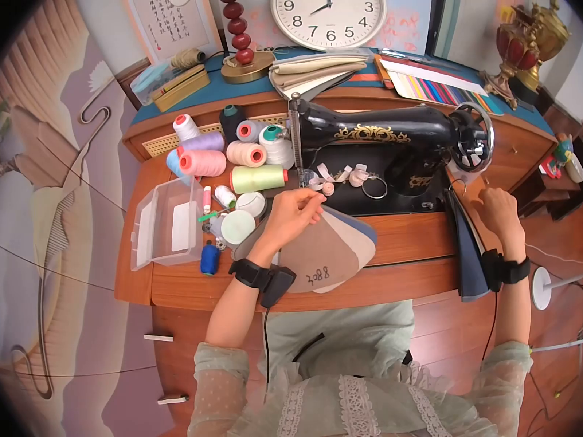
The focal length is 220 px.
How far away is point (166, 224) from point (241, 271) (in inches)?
9.90

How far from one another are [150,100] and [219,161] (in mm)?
387

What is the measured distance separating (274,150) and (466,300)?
1.501 feet

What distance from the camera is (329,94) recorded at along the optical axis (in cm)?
41.7

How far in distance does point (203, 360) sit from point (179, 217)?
305 millimetres

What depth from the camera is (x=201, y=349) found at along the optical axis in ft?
0.92

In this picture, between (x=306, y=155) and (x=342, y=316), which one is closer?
(x=306, y=155)

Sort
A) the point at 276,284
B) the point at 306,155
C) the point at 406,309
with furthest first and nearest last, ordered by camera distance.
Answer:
the point at 406,309
the point at 306,155
the point at 276,284

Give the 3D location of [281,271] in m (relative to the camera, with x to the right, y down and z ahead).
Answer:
(-0.015, 0.079, 0.328)

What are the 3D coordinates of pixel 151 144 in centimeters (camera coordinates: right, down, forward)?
(-41.6, -21.8, 54.2)

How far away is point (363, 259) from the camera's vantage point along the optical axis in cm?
36.3

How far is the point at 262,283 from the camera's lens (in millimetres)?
335

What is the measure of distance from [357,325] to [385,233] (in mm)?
321

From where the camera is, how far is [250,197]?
444 mm

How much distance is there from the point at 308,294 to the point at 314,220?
126 millimetres

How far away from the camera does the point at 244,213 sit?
408 mm

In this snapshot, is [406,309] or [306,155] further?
[406,309]

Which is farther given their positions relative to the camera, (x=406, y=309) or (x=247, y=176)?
(x=406, y=309)

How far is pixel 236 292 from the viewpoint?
12.47 inches

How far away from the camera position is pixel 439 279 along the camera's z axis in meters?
0.34

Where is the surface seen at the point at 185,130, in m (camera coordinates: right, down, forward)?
(-0.243, -0.201, 0.441)

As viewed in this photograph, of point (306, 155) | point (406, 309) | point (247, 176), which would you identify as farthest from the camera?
point (406, 309)

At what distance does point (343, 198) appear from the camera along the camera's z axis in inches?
19.39
